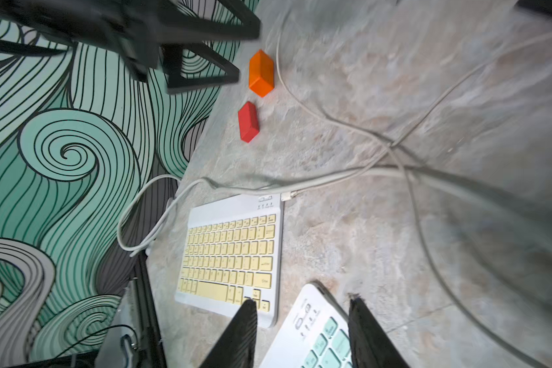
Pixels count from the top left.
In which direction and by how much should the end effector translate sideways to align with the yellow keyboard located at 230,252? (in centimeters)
Left by 9.4 cm.
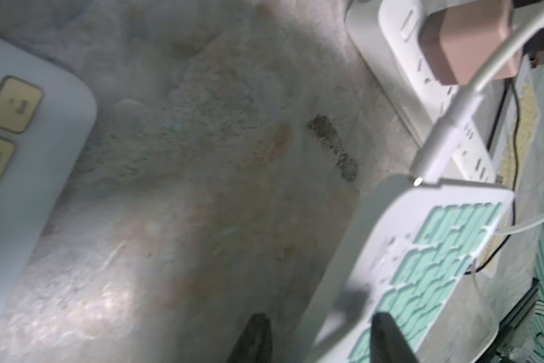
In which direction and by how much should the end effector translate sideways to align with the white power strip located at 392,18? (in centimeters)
Right by 4.1 cm.
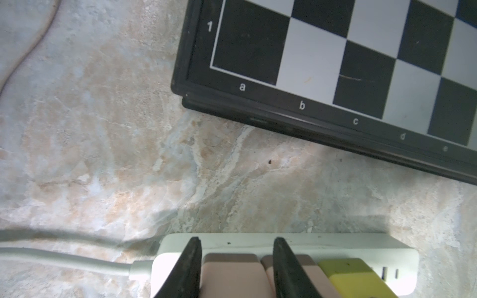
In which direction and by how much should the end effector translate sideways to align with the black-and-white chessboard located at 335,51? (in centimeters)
Right by 6.1 cm.
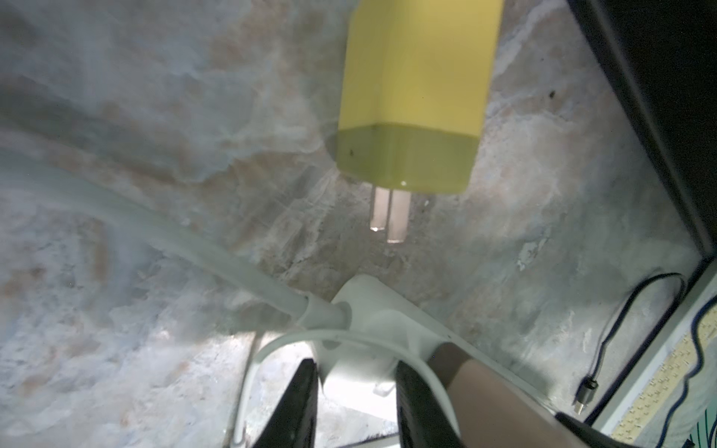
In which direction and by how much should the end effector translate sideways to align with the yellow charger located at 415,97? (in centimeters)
Right by 1.3 cm.
